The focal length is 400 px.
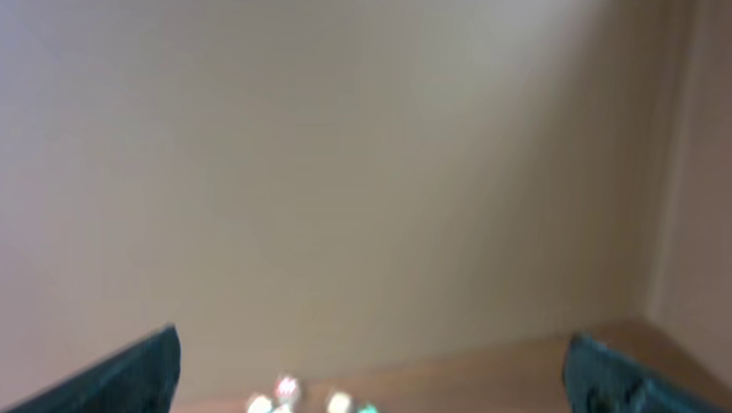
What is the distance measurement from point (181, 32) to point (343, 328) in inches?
20.84

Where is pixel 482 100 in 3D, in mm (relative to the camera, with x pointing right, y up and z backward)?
(172, 158, -587)

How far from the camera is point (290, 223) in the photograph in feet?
2.082

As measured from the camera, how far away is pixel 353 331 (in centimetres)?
72.5

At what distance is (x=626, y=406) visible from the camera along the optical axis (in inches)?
2.81

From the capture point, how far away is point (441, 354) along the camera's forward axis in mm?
764

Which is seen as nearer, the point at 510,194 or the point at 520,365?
the point at 510,194

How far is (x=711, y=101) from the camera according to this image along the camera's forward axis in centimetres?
56.2

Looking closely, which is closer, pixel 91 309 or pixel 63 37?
pixel 63 37

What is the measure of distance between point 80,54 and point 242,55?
8.02 inches

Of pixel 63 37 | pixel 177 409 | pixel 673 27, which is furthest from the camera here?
pixel 177 409

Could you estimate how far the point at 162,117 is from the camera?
55.4 cm

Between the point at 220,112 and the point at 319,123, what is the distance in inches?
5.46

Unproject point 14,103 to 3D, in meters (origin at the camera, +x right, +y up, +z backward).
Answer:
(-0.465, 0.136, -0.528)

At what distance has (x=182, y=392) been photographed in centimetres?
74.1

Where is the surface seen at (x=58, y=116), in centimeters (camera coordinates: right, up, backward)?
(-41.6, 12.2, -53.9)

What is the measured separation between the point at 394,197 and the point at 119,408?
570mm

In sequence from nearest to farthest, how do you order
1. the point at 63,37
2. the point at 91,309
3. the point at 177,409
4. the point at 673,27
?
the point at 63,37 < the point at 673,27 < the point at 91,309 < the point at 177,409

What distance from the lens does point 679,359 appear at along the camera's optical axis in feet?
2.193

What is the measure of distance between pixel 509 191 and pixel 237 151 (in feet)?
1.413

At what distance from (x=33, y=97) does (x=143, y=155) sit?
14.6 centimetres

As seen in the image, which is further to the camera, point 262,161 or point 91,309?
point 91,309

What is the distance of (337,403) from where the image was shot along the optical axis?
66.0cm
